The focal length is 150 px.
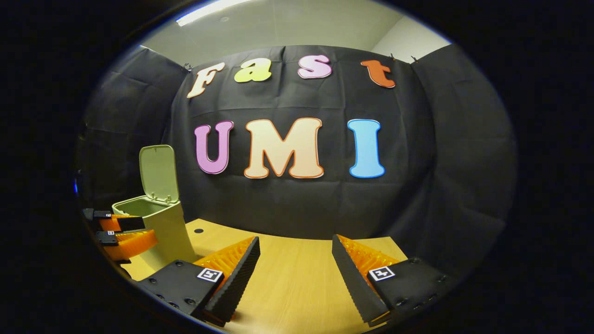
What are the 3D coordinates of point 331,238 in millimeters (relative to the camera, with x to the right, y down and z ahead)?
(166, 371, 634)

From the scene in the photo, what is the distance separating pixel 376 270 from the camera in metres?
0.069

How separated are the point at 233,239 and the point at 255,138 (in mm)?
558

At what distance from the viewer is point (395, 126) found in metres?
0.575

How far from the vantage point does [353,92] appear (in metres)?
0.612

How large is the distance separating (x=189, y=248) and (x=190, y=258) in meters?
0.045

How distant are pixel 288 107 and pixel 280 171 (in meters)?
0.357

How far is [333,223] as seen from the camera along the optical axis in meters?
0.626

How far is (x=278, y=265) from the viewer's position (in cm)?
43.7

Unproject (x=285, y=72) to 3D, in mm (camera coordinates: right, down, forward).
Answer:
(-70, -655, 680)

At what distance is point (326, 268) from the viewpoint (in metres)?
0.418

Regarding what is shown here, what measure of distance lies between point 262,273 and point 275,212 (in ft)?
1.092

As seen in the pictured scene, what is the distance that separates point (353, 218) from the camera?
608mm

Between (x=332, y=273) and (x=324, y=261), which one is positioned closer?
(x=332, y=273)

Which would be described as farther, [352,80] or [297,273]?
[352,80]

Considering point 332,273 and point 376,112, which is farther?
point 376,112

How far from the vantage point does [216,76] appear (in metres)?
0.691
